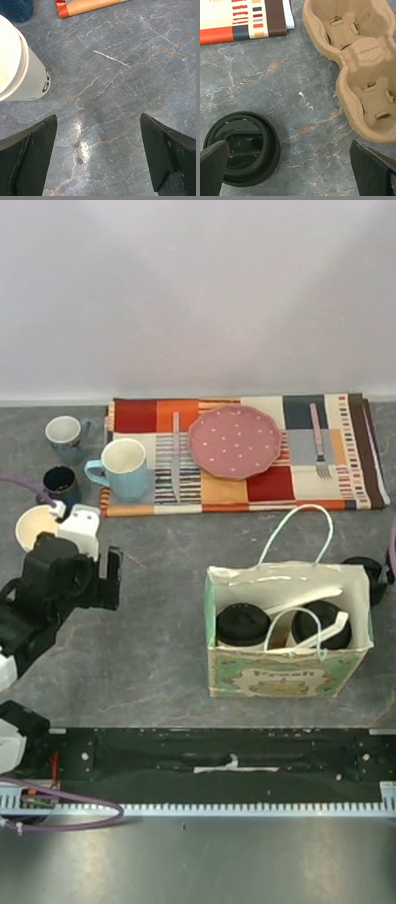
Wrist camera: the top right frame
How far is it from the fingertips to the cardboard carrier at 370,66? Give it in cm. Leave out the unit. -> 16.3
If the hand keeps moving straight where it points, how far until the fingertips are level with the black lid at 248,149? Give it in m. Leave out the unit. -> 0.050
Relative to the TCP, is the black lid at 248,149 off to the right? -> no
